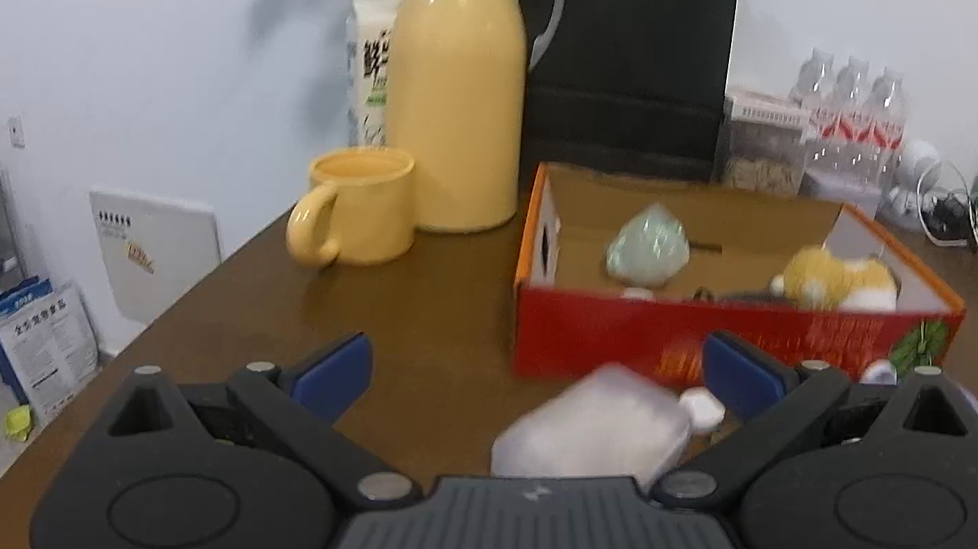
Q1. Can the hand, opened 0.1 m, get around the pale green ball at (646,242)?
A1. yes

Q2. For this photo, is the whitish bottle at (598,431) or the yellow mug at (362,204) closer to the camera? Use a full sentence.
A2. In the depth comparison of the whitish bottle at (598,431) and the yellow mug at (362,204), the closer one is the whitish bottle.

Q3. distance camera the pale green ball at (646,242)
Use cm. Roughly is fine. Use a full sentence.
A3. The pale green ball at (646,242) is at a depth of 41 cm.

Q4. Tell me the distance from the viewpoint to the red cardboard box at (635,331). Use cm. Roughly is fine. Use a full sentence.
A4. The red cardboard box at (635,331) sits 29 cm from the camera.

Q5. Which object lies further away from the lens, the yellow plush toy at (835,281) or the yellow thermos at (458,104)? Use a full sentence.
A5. As for the yellow plush toy at (835,281) and the yellow thermos at (458,104), the farther away is the yellow thermos.

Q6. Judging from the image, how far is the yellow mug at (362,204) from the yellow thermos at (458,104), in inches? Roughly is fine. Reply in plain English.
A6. Straight-line distance, the yellow mug at (362,204) to the yellow thermos at (458,104): 5 in.

